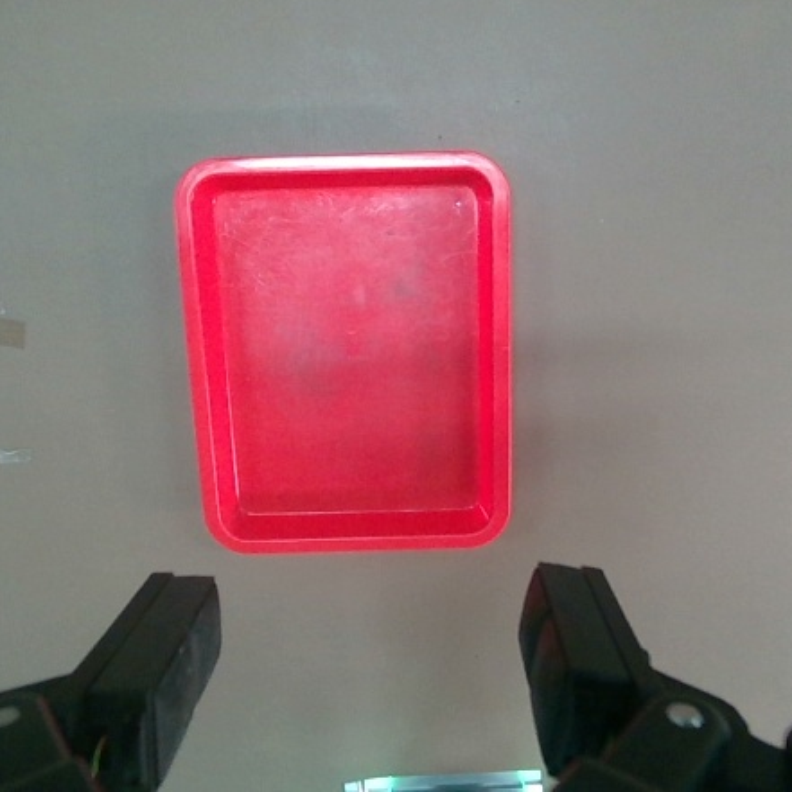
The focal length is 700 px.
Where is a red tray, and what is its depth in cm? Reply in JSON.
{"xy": [347, 279], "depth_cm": 58.4}
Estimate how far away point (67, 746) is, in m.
0.159
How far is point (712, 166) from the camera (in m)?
0.566
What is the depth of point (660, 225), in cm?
57.6
